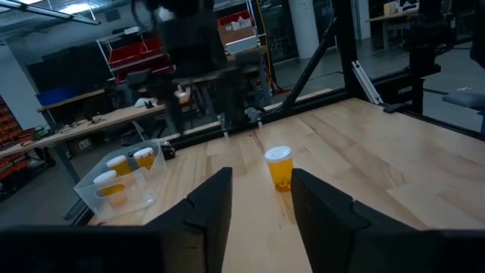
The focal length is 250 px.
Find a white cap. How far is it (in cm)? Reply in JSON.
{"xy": [278, 154], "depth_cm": 40.0}
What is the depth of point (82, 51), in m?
4.305
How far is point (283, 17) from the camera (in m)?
5.024
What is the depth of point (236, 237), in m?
0.348
